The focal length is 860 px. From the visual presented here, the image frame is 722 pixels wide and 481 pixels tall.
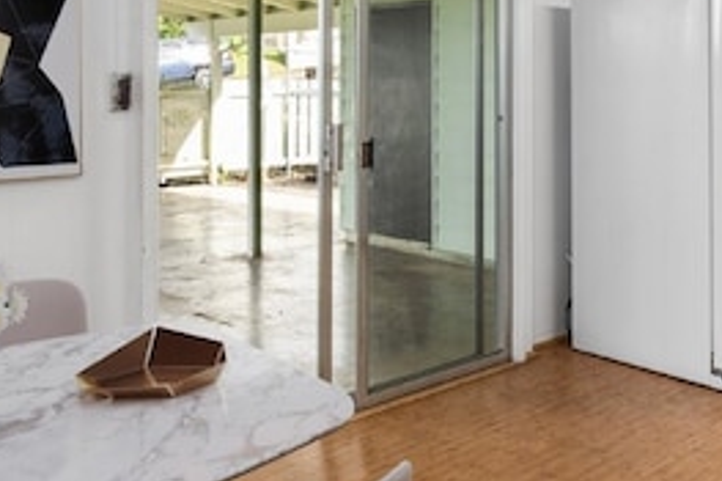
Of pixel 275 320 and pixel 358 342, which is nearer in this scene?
pixel 358 342

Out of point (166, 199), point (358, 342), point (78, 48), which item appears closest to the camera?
point (78, 48)

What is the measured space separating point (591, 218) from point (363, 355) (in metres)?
1.42

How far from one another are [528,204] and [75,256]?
226 centimetres

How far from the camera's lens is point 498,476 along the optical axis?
10.3ft

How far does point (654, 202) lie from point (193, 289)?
3.32 metres

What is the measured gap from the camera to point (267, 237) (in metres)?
8.24

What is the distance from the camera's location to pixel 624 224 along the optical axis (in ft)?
13.8

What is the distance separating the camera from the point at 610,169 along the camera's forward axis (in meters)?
4.24

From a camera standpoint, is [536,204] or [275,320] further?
[275,320]

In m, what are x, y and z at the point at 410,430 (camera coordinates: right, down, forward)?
(0.20, 0.75, 3.57)

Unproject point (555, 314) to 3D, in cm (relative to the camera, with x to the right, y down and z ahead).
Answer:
(105, 38, 467)

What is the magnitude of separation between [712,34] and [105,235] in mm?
2710

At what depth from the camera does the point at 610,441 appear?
3.43m

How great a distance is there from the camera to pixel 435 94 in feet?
13.2

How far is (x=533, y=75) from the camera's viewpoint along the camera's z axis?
433 centimetres

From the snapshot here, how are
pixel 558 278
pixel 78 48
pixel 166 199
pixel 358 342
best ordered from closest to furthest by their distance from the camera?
pixel 78 48
pixel 358 342
pixel 558 278
pixel 166 199

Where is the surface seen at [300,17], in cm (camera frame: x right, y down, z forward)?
(-76, -283, 1069)

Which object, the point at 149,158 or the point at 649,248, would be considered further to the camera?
the point at 649,248

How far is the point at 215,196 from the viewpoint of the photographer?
37.0 feet

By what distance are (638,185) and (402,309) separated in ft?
4.23

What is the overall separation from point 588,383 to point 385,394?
0.97 metres

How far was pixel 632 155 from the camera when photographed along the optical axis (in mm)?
4131
